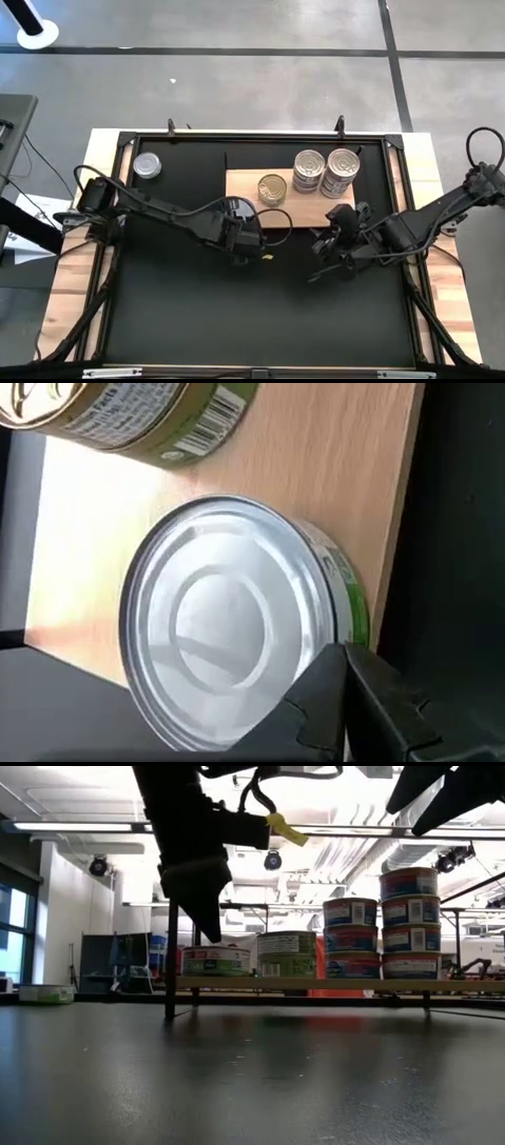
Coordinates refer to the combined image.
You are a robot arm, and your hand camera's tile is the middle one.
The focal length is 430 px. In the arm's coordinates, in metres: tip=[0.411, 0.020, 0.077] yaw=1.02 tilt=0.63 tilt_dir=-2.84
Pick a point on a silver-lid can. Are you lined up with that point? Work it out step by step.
Silver-lid can: at (228, 625)
Where the gripper would land if it went straight down: (426, 643)
Gap right in the picture ≈ -0.046 m
Gap up in the picture ≈ 0.009 m
Picture right, in the arm's axes = (cos(yaw), sin(yaw)) = (cos(1.02), sin(1.02)) = (0.523, 0.852)
Picture up, in the arm's axes = (-sin(yaw), cos(yaw)) = (-0.852, 0.523)
Move = gap right × picture right + gap up × picture up = -0.046 × (0.523, 0.852) + 0.009 × (-0.852, 0.523) = (-0.032, -0.034) m
Target = tip + move = (0.411, 0.020) + (-0.032, -0.034) = (0.379, -0.014) m
Length of the move = √((-0.032)² + (-0.034)²) = 0.047 m
Lined up (within 0.02 m)? 0.047 ≥ 0.02, so no
